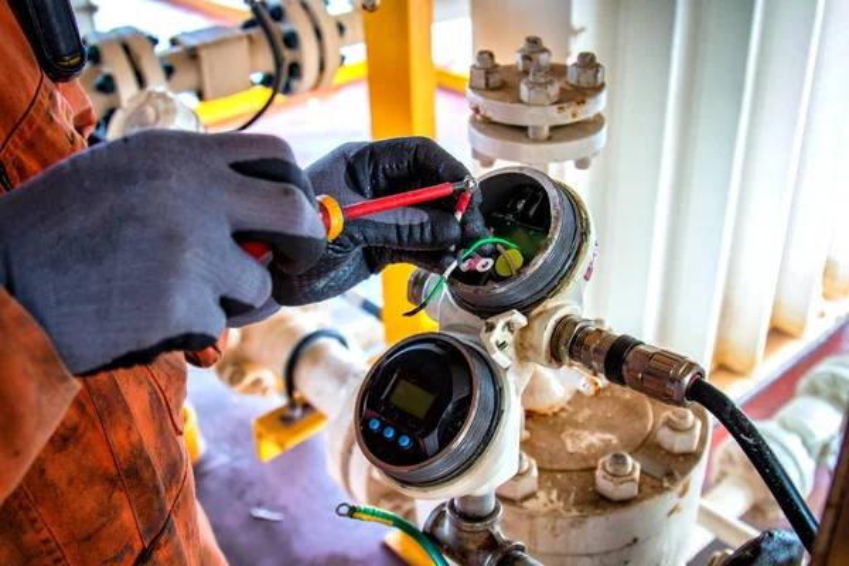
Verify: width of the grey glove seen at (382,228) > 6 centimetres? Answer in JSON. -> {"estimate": true}
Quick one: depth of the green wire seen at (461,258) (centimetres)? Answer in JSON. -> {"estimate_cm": 81.6}
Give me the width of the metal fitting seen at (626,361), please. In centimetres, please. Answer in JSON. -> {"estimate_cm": 3.1}
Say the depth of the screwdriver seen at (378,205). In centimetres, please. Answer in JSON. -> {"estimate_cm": 75.5}
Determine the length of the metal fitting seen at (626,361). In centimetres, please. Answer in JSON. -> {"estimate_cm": 9.2}
